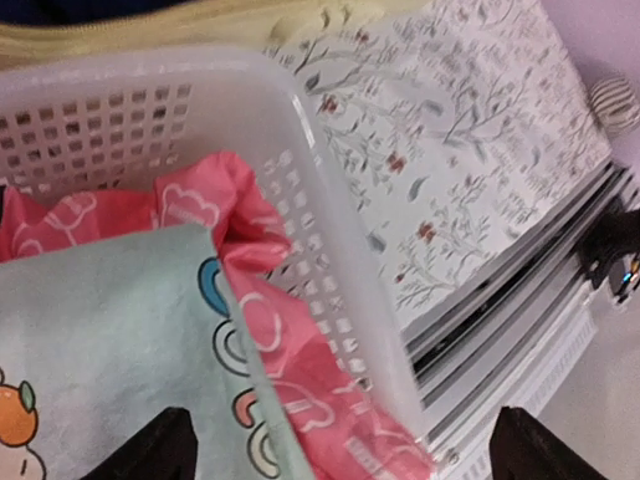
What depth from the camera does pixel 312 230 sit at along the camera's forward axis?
192mm

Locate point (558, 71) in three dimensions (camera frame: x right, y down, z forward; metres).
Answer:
(0.360, -0.253, 0.534)

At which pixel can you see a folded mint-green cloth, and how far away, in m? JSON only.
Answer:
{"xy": [85, 336], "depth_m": 0.142}

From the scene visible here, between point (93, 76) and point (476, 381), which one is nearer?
point (93, 76)

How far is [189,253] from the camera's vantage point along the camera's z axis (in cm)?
15.7

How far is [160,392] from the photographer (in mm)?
153

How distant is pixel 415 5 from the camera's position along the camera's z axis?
279mm

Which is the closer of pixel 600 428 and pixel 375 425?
pixel 375 425

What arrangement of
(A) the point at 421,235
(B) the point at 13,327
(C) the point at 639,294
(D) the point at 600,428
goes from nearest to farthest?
(B) the point at 13,327, (A) the point at 421,235, (D) the point at 600,428, (C) the point at 639,294

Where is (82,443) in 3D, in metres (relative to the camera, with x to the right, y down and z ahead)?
(-0.097, 0.083, 0.141)

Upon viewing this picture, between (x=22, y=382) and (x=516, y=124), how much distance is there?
1.638 ft

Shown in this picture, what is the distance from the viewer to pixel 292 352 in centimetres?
17.8

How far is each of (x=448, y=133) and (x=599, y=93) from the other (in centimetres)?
38.8

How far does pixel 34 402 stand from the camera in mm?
134

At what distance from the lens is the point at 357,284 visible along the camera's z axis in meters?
0.19

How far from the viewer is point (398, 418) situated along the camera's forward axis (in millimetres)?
179

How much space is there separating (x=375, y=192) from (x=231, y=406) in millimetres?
221

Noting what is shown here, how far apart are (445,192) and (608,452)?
459 millimetres
